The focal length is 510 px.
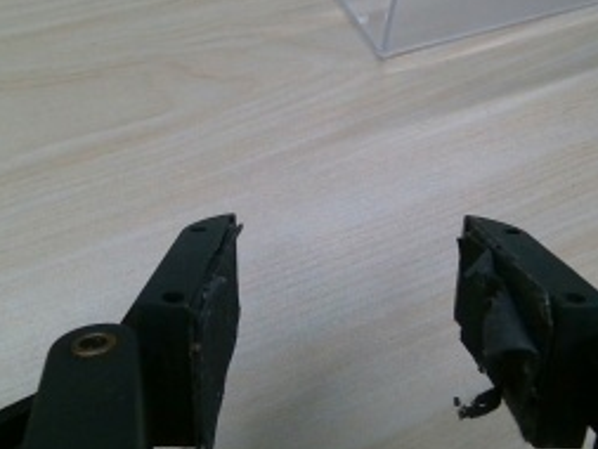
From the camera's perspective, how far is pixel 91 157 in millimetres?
173

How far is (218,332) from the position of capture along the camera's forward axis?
81 millimetres

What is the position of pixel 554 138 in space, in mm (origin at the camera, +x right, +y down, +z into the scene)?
(91, -31, 181)

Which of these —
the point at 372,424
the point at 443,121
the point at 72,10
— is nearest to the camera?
the point at 372,424

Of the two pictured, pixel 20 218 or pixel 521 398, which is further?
pixel 20 218

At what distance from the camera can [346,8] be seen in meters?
0.21

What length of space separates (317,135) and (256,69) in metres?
0.04

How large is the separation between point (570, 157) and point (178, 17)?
159mm

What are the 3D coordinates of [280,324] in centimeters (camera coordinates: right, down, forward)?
(-0.5, 2.8, 14.3)

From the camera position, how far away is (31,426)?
2.12 inches

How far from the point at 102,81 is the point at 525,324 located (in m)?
0.17

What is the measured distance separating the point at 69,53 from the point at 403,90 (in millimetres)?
128

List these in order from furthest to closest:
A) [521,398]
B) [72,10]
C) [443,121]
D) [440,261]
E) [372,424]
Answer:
1. [72,10]
2. [443,121]
3. [440,261]
4. [372,424]
5. [521,398]

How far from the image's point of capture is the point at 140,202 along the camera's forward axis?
164 mm

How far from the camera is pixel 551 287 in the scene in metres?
0.07

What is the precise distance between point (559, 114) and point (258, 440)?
0.15 metres

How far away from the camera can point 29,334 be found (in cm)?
14.1

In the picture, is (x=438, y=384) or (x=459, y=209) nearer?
(x=438, y=384)

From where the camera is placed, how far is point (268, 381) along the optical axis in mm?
135

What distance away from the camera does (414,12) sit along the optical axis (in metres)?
0.18

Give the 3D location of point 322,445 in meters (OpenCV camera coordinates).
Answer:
(0.006, 0.055, 0.127)

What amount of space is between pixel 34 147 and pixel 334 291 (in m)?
0.11

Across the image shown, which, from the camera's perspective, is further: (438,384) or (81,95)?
(81,95)
